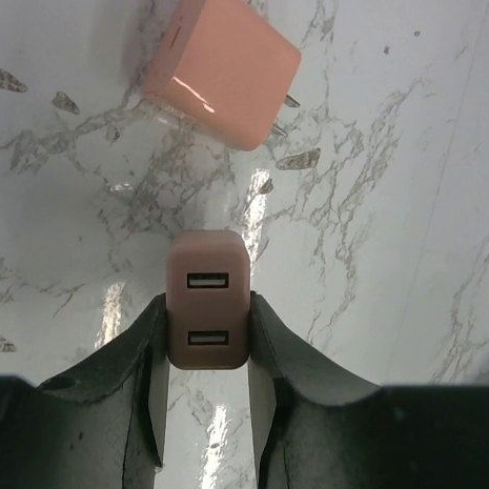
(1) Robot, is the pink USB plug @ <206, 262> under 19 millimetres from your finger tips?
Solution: No
